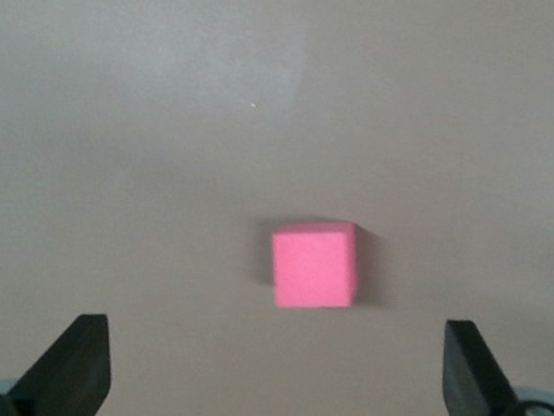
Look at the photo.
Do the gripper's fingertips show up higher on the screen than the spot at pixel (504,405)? Yes.
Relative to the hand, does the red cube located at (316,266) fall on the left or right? Right.
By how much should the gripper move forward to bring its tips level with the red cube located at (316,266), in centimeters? 28.3 cm.
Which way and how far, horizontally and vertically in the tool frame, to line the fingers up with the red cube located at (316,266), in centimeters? 1.3 cm to the right; 6.7 cm down.
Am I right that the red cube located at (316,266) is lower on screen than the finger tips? No.
